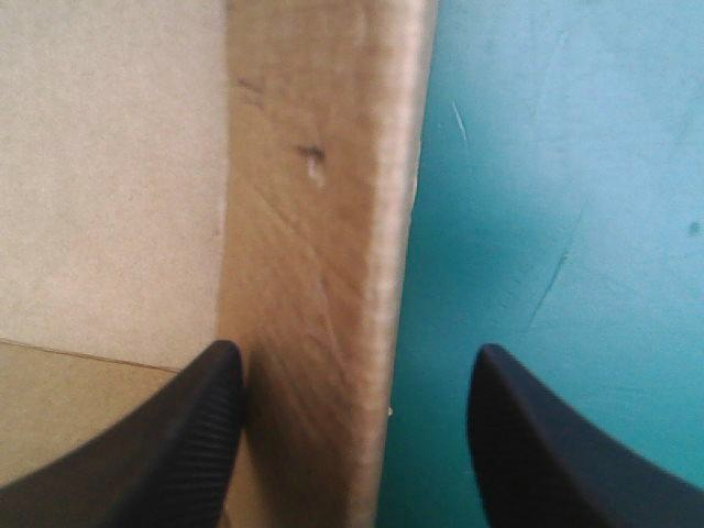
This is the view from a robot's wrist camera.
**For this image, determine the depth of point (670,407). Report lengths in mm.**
Looks like 174 mm.

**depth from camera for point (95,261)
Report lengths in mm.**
192 mm, roughly.

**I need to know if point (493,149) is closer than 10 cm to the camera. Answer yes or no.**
no

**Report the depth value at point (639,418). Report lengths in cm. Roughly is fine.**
The depth is 18 cm.

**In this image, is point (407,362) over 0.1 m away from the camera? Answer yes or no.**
yes

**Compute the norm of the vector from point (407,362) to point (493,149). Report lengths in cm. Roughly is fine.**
About 8 cm apart.

